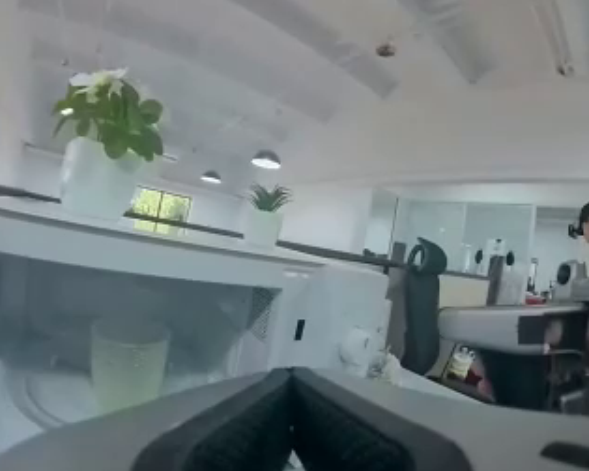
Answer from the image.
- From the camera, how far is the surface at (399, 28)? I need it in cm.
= 267.3
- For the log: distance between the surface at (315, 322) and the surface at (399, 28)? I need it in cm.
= 361.9
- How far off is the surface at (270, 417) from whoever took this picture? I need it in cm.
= 9.1
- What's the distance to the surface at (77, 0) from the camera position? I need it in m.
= 2.321
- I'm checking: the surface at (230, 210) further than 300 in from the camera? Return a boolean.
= False
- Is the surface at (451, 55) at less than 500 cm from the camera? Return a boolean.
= True
